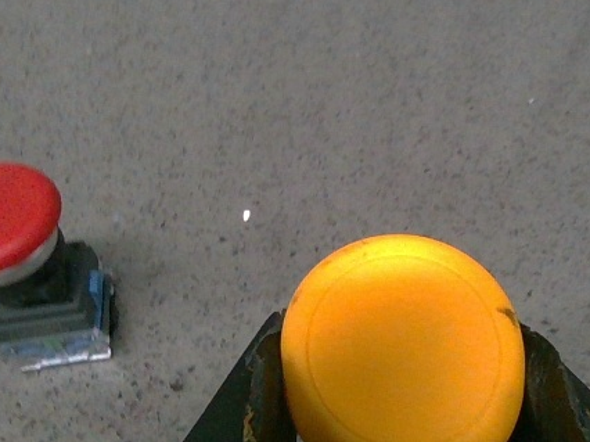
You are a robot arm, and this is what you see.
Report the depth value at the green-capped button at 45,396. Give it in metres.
Not visible.

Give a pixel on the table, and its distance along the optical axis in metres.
443,74, 0.320 m

